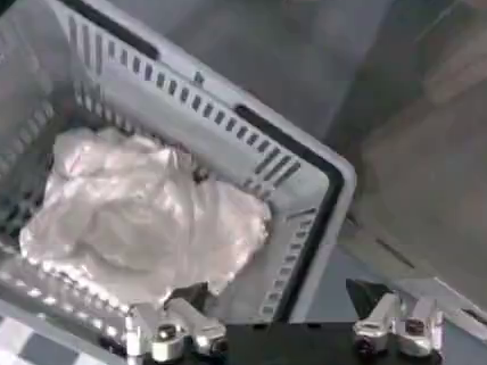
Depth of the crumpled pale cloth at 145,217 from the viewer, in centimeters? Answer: 47.1
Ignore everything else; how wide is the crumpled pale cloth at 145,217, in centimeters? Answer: 27.1
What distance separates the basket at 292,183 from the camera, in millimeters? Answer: 462
